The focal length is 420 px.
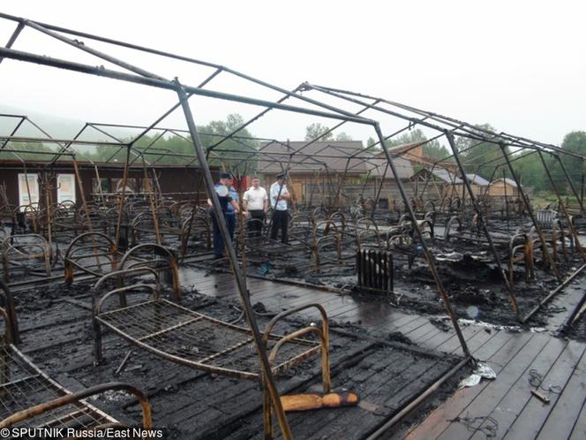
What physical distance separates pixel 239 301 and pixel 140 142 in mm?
24498

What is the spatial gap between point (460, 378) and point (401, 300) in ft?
6.85

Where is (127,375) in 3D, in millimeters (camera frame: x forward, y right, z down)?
(3400, -1334, 1249)

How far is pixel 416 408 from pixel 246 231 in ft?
22.6

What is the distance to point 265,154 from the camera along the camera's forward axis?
9.66 metres

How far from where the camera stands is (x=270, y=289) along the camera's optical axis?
6.30 meters

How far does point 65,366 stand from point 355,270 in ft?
16.3

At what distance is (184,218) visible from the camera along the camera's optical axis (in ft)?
36.2

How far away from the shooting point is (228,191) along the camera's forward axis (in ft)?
26.2

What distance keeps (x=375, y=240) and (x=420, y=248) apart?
304 centimetres

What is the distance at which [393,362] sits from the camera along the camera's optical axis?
3.66 m

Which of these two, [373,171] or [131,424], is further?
[373,171]

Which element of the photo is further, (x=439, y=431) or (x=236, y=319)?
(x=236, y=319)

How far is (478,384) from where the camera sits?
3.27 meters

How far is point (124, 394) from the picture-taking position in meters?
3.13

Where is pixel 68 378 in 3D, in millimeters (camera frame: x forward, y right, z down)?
(3330, -1774, 1251)

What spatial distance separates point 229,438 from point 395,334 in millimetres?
2153

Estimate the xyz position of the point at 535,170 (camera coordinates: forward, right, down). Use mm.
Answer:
(35875, 20610, -4167)

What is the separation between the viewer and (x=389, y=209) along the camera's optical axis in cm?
2008

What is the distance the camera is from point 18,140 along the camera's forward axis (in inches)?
259

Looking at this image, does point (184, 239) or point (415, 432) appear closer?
point (415, 432)

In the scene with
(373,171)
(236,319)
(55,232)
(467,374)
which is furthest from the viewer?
(373,171)

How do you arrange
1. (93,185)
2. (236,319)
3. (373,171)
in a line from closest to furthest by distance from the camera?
(236,319) < (93,185) < (373,171)
